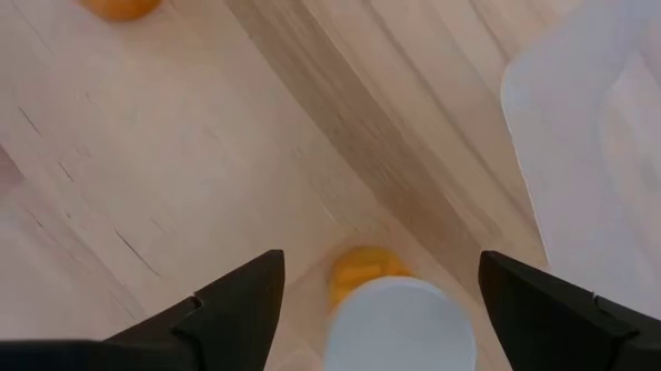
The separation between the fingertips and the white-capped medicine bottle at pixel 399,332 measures 2.0 centimeters.
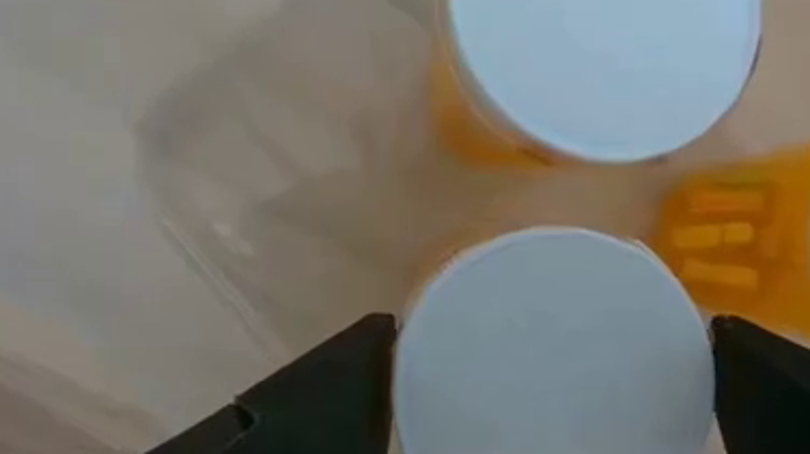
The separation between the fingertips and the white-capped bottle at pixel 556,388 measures 1.3 centimeters.
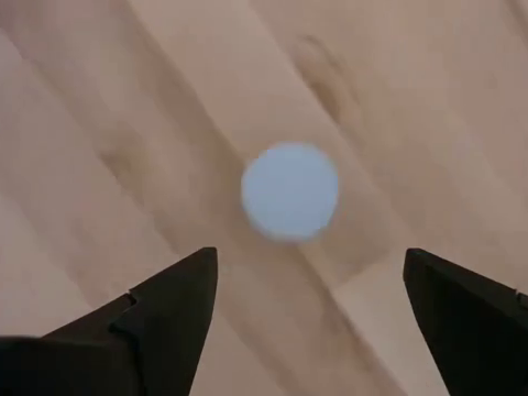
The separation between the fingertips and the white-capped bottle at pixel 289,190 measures 2.8 centimeters.
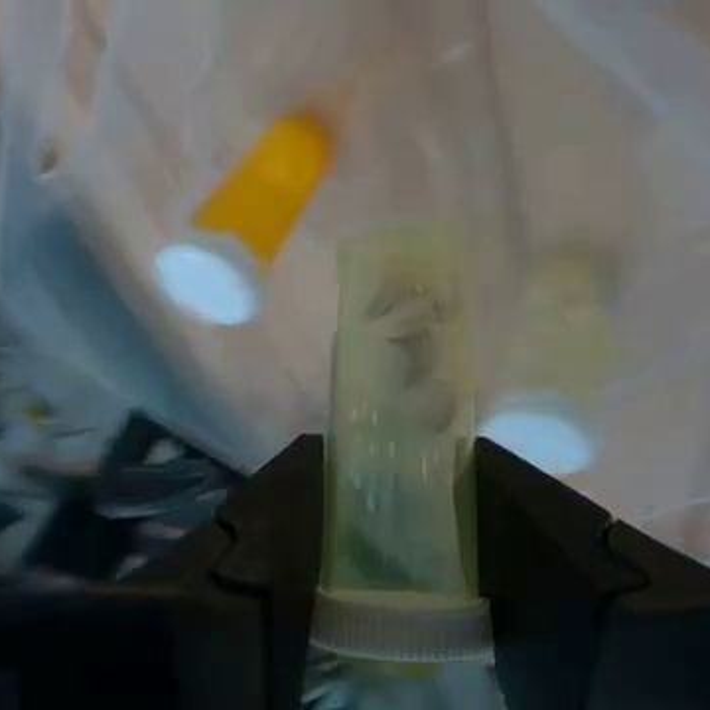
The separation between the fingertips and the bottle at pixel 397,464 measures 1.5 centimeters.
